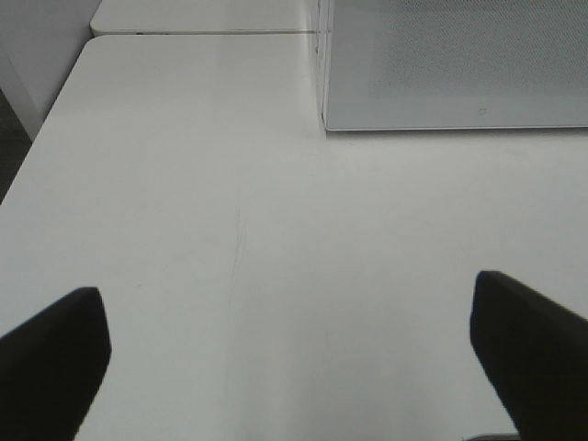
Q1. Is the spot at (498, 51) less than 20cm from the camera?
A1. no

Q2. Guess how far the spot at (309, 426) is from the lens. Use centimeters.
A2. approximately 33.5cm

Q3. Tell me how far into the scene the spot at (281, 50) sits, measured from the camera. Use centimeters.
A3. approximately 67.3cm

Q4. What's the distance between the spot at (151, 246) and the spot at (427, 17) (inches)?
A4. approximately 13.4in

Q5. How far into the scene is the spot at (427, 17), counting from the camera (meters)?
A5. approximately 0.426m

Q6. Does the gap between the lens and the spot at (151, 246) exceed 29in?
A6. no

